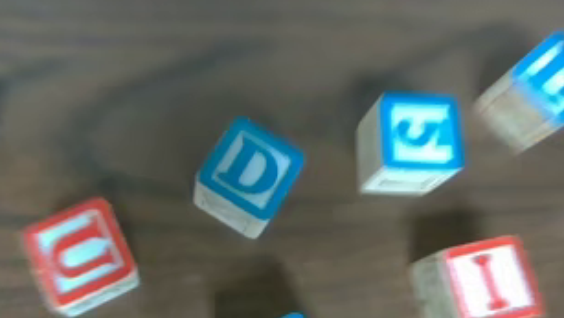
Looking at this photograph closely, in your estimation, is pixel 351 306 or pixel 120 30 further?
pixel 120 30

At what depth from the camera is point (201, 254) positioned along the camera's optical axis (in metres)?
0.227

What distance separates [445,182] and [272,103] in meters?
0.078

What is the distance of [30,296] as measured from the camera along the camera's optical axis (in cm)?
21.0

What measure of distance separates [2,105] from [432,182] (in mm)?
173

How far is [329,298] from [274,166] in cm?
5.7

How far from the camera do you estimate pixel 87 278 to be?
190 mm

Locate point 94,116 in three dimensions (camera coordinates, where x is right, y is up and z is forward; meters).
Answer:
(-0.076, 0.017, 0.236)

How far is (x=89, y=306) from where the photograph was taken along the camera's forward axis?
0.203m

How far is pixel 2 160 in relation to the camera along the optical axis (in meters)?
0.225

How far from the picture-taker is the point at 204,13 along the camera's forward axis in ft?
0.852

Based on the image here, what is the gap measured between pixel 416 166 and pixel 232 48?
9.3 centimetres

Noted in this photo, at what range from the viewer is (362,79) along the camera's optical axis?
0.263 meters

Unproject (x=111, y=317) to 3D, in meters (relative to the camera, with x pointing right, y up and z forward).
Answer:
(-0.063, -0.058, 0.212)

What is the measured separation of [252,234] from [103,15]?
0.113 metres

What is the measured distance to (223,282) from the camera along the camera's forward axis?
224 mm

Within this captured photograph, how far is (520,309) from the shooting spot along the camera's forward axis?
21.1 cm

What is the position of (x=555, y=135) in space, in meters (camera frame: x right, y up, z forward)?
(0.117, 0.010, 0.270)

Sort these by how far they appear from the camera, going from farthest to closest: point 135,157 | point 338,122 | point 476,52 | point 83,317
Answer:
point 476,52 → point 338,122 → point 135,157 → point 83,317

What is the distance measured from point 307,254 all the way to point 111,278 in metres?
0.078

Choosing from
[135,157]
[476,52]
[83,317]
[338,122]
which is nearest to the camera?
[83,317]

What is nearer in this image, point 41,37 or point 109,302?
point 109,302
